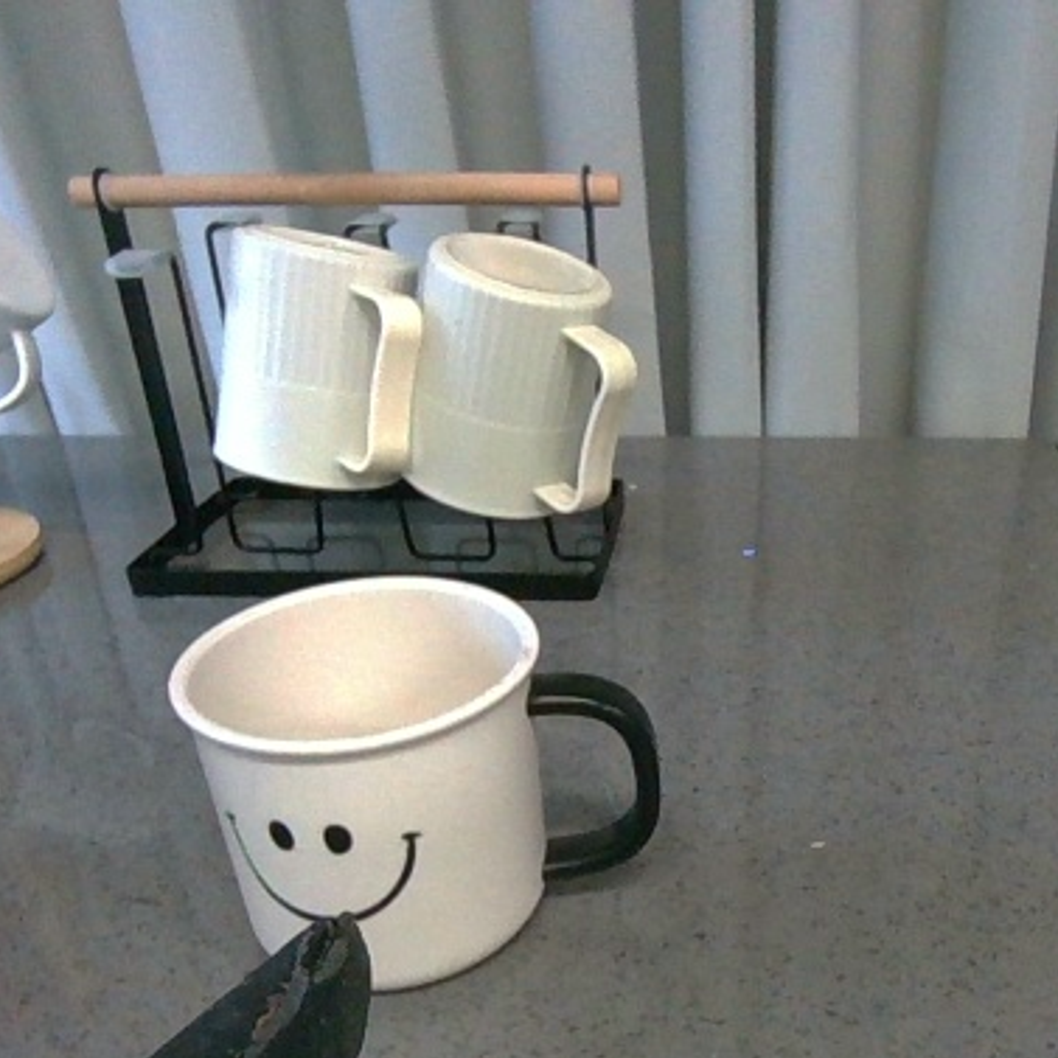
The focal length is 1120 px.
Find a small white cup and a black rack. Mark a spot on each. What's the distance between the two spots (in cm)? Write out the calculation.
Small white cup: at (321, 315), depth: about 45.4 cm
Black rack: at (259, 540), depth: about 58.6 cm
Difference in the image plane: about 10.7 cm
Depth difference = 58.6 - 45.4 = 13.2 cm
Distance = sqrt(difference in the image plane^2 + depth difference^2) = sqrt(10.7^2 + 13.2^2) = 17.0 cm
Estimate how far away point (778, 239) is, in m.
0.691
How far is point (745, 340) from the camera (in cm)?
72.6
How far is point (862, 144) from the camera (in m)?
0.665
